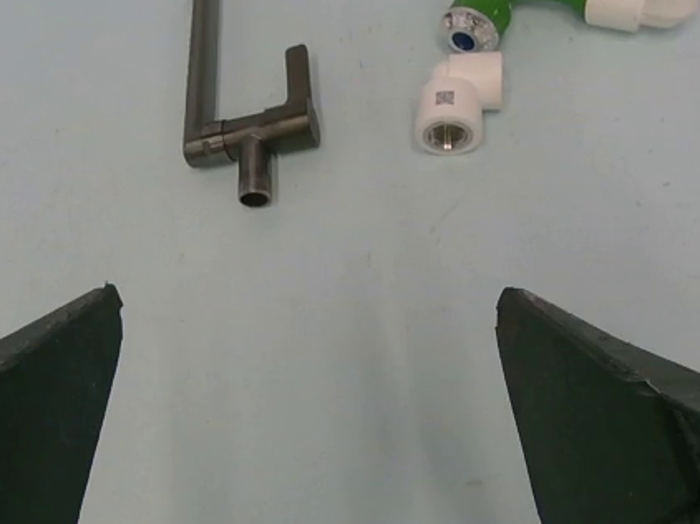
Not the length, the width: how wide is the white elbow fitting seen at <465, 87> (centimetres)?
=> 4.9 centimetres
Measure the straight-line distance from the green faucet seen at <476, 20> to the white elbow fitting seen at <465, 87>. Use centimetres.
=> 5.5 centimetres
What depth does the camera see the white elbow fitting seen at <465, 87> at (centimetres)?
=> 36.2 centimetres
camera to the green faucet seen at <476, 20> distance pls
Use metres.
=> 0.389 metres
